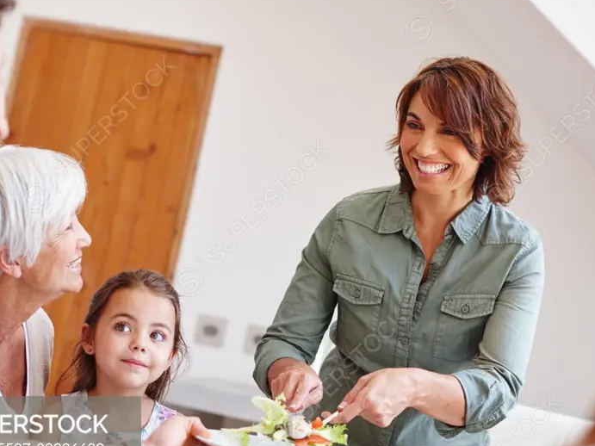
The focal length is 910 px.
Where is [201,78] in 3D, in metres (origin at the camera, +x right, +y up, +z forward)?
(-0.47, 0.71, 4.52)

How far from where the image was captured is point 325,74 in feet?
14.4

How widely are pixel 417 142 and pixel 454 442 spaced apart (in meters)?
0.67

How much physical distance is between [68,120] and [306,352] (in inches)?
111

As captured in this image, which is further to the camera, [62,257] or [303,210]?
[303,210]

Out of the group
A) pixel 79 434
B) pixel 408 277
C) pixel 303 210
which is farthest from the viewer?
pixel 303 210

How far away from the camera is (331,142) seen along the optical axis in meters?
4.33

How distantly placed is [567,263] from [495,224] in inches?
81.3

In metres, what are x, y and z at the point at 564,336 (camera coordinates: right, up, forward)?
(1.18, -0.50, 4.00)

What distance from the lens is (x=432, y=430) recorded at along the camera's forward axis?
6.51 ft

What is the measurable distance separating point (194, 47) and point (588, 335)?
2.31 meters

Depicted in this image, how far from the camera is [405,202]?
7.12ft

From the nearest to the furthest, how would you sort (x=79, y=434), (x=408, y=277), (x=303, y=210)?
1. (x=79, y=434)
2. (x=408, y=277)
3. (x=303, y=210)

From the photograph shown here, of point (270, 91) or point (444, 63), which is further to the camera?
point (270, 91)

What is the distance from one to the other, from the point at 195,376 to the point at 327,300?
7.12 feet

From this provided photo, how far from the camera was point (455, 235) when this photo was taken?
6.88 ft

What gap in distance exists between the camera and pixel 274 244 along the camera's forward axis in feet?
14.2

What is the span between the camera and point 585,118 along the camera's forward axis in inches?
144

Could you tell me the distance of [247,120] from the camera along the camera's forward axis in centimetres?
442

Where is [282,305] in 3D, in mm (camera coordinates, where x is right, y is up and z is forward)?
(-35, -197, 2183)

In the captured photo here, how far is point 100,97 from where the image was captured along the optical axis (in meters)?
4.58

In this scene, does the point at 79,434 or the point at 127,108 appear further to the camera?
the point at 127,108

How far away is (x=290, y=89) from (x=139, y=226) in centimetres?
99
